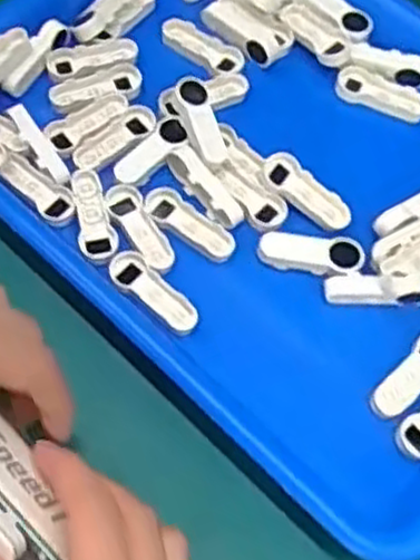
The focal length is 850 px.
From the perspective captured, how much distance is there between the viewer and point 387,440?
1.300 feet

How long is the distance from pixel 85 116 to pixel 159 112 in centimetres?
4.0

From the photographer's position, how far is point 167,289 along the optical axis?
413 mm

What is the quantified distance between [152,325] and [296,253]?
0.082 meters

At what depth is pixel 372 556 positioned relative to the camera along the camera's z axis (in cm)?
35.5

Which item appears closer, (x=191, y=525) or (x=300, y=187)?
(x=191, y=525)

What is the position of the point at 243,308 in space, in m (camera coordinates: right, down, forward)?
(0.016, 0.014, 0.417)

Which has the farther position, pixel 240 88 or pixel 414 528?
pixel 240 88

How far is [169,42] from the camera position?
47.7 cm

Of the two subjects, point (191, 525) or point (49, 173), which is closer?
point (191, 525)

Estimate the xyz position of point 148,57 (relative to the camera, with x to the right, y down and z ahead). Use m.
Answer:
(-0.034, -0.124, 0.468)

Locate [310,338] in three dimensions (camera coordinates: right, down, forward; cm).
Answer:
(4.8, 2.8, 41.4)

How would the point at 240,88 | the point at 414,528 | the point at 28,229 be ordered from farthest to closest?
1. the point at 240,88
2. the point at 28,229
3. the point at 414,528

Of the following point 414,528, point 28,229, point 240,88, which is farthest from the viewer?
point 240,88

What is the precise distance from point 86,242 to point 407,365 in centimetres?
16.5

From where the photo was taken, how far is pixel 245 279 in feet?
1.385

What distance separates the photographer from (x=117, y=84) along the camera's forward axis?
0.458 meters

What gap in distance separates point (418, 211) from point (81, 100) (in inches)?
7.24

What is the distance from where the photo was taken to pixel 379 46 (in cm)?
47.8

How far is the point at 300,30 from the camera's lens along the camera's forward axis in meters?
0.488

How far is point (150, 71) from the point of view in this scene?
1.521 feet

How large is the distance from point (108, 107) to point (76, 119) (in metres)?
0.019

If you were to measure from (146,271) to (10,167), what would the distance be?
0.090 metres
